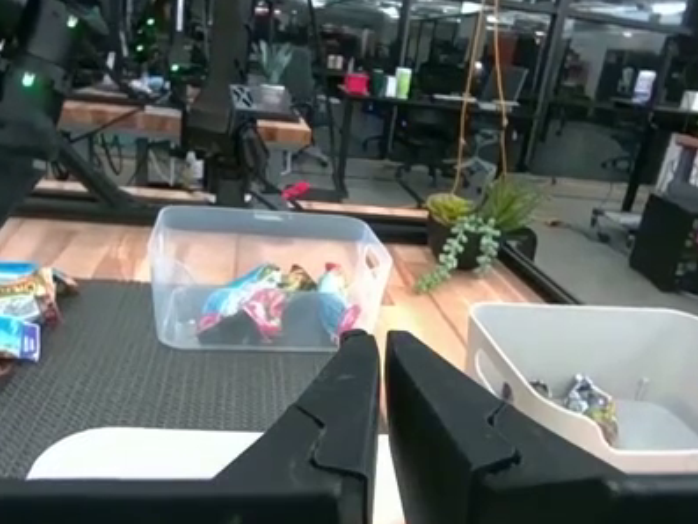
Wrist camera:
Between the spot at x=108, y=398 and the spot at x=248, y=313, the one that comes first in depth is the spot at x=108, y=398.
Between the spot at x=479, y=400 and the spot at x=593, y=46, the one that comes first in depth is the spot at x=479, y=400.
Between the spot at x=405, y=389 and the spot at x=463, y=232, the one that comes first in depth is the spot at x=405, y=389.
In this image, the depth of the spot at x=71, y=254 is roughly 61 cm.
The spot at x=248, y=313 and the spot at x=479, y=400 are 39 cm apart.
The actual distance between the spot at x=405, y=389 and the spot at x=71, y=254 is close to 61 cm.
